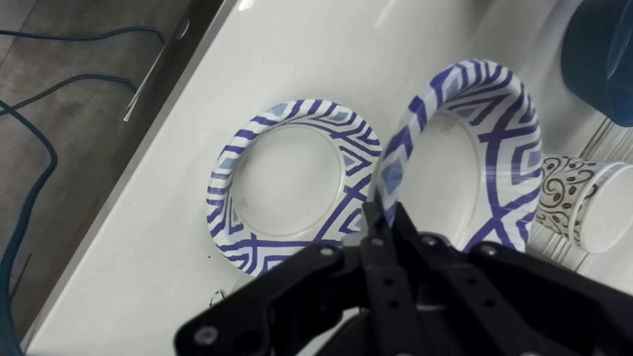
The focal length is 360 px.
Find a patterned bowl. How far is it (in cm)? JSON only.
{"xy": [289, 189], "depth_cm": 31.0}
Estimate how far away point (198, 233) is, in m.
0.298
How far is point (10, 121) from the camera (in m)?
0.875
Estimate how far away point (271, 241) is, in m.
0.307
